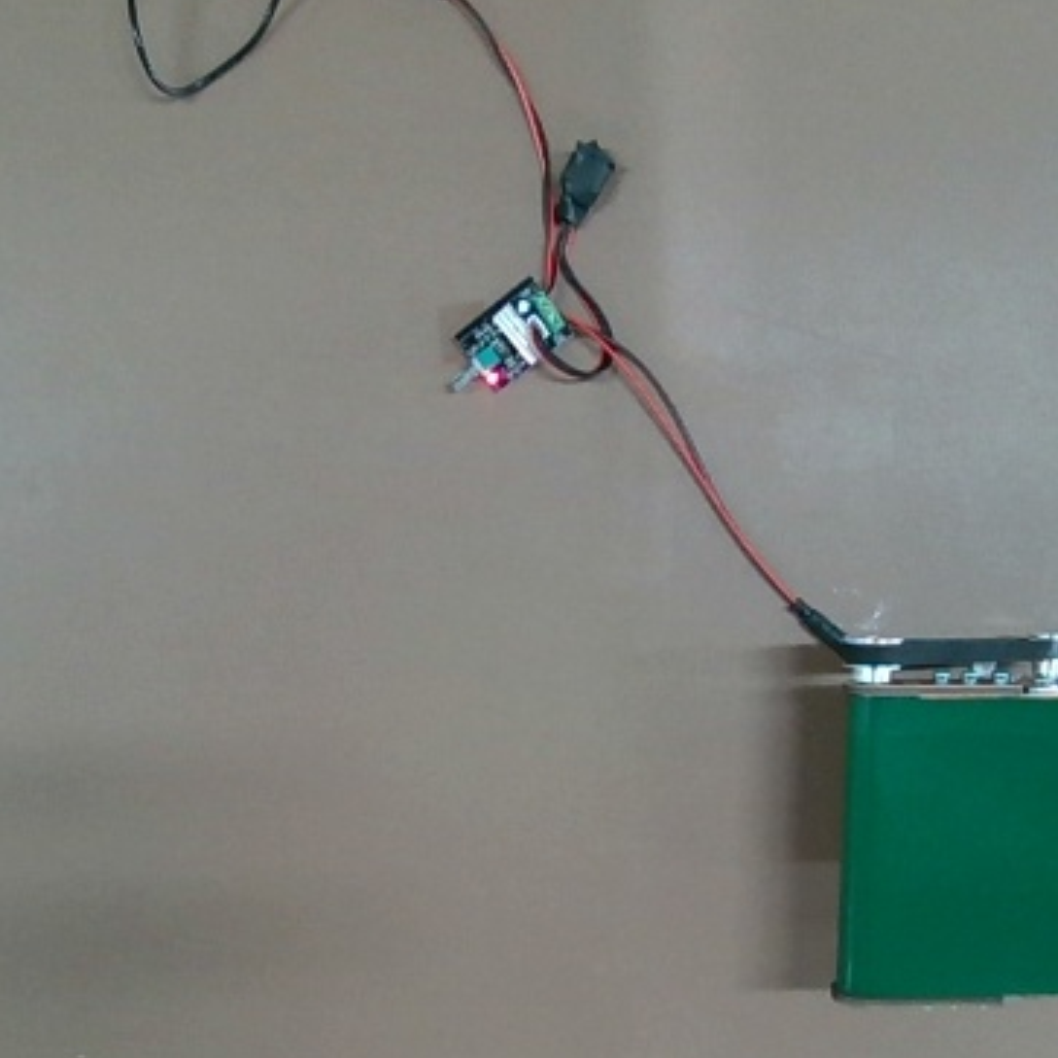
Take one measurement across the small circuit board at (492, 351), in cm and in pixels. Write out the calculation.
True size: about 6.7 cm
Edges: (448, 387), (553, 303)
Size in the image = sqrt((553 - 448)^2 + (387 - 303)^2) = 134 px
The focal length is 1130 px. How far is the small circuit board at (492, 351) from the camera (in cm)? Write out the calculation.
Distance from the camera = focal length * true size / size in the image = 1130 * 6.7 / 134 = 56.5 cm
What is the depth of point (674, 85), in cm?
56.3
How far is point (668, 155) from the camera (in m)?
0.567
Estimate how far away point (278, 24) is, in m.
0.553
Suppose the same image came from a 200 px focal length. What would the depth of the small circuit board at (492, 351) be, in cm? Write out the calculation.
Distance from the camera = focal length * true size / size in the image = 200 * 6.7 / 134 = 10.0 cm
